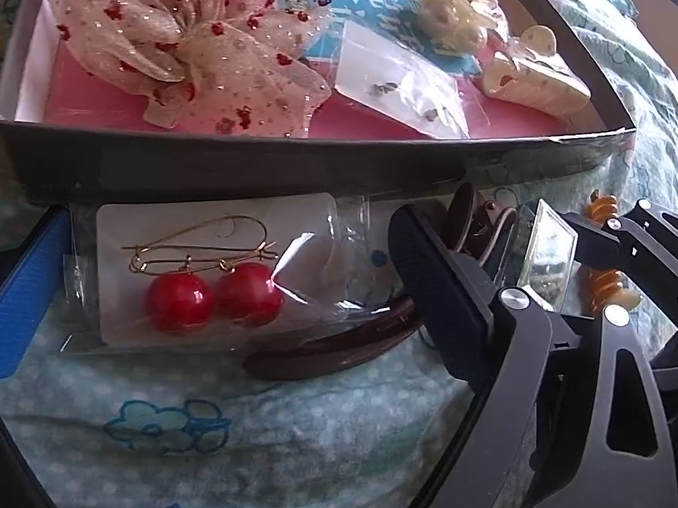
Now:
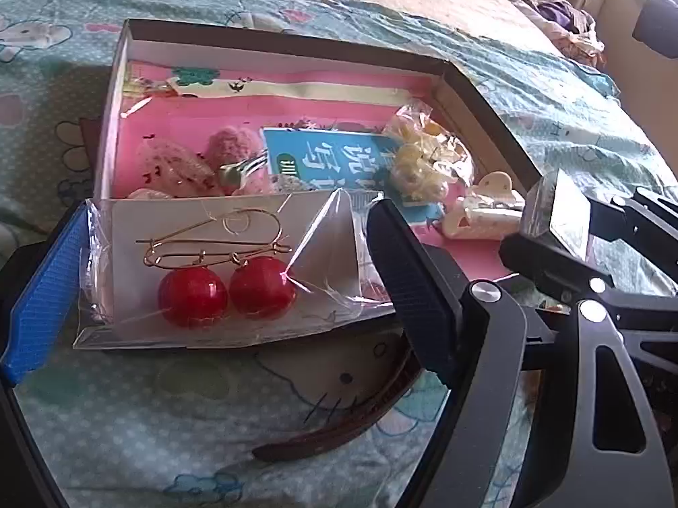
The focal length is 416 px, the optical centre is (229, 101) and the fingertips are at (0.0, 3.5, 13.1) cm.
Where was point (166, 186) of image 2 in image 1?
out of view
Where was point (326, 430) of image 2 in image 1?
[359, 335]
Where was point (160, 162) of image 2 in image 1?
out of view
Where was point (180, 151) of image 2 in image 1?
out of view
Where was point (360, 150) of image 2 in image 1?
out of view
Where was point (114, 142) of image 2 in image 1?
out of view
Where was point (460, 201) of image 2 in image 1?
[499, 57]
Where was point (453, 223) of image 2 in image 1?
[494, 78]
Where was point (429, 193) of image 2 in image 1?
[465, 39]
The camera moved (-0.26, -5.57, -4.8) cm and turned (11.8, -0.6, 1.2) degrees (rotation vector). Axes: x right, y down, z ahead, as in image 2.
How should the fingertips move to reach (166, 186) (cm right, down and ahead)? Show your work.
In image 1: out of view, so can't triangulate
Estimated depth: about 20.1 cm
Right of the camera = (x - centre x) * depth / focal length = (166 - 229) * 20.1 / 416 = -3.0 cm
Down from the camera = (y - centre y) * depth / focal length = (186 - 101) * 20.1 / 416 = 4.1 cm
Offset = (right, down, depth) - fingertips = (-3.0, 4.1, 20.1) - (0.0, 3.5, 13.1) = (-3.0, 0.6, 7.0) cm
Between the fingers? no
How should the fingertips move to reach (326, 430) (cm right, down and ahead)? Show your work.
In image 1: (359, 335)
Lens distortion: too large to triangulate
Estimated depth: about 12.4 cm
Right of the camera: about 3.9 cm
Down from the camera: about 13.2 cm
Offset = (right, down, depth) - fingertips = (3.9, 13.2, 12.4) - (0.0, 3.5, 13.1) = (3.9, 9.7, -0.7) cm
Between the fingers? no
